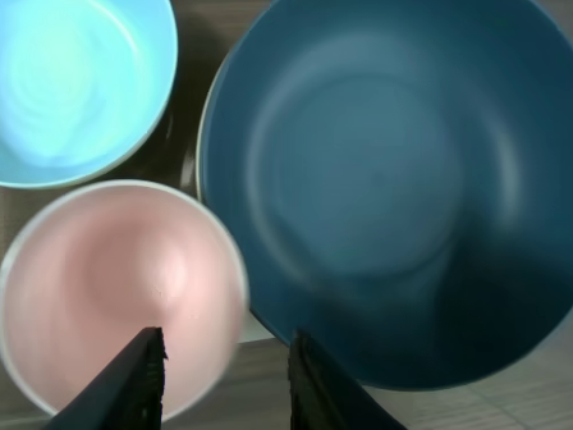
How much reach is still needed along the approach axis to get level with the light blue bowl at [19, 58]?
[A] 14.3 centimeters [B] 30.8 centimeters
A
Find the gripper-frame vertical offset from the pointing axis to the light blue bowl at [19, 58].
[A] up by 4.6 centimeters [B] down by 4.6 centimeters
A
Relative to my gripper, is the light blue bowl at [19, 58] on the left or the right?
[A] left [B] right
A
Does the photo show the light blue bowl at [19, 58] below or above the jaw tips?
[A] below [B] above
B
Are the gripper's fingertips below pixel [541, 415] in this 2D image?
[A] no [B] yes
A
